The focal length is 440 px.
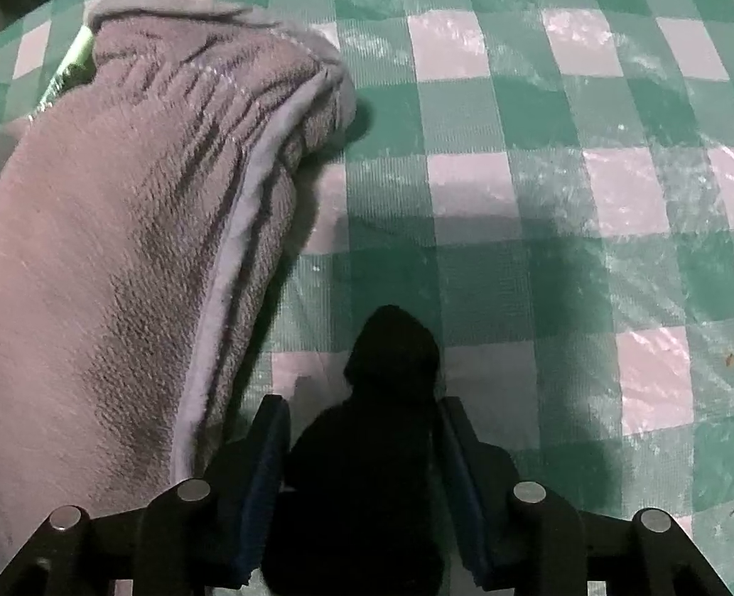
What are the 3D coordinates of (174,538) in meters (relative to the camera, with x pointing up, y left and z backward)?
(-0.041, 0.032, -0.061)

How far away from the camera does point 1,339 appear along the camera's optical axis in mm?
78

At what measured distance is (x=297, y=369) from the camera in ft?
0.473

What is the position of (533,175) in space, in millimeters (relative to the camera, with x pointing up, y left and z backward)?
(44, -60, -145)

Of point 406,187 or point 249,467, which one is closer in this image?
point 249,467

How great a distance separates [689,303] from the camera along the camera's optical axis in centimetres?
12.7

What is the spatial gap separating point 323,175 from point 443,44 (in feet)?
0.247

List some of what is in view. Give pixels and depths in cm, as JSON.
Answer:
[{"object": "grey towel", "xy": [114, 280], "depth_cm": 9.0}, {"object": "black sock", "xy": [369, 479], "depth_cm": 10.2}]

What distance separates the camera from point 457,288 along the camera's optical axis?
0.469ft

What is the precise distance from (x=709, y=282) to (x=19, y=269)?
0.698 feet

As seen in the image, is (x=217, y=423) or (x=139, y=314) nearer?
(x=139, y=314)

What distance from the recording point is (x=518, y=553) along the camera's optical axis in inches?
2.49

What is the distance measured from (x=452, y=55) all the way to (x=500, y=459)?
14.9 centimetres

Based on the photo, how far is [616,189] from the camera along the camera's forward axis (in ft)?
0.456

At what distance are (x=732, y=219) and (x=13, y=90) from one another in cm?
37.8

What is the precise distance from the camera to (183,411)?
0.119 m

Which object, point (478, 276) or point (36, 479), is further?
point (478, 276)

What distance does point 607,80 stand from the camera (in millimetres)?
144
